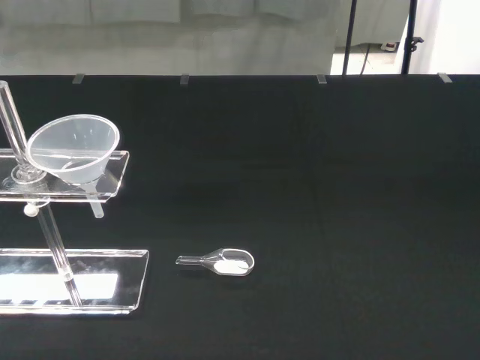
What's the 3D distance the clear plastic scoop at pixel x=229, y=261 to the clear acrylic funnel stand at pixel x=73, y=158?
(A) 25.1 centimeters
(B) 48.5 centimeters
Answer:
(A)
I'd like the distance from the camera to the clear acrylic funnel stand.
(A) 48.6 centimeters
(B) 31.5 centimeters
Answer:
(A)
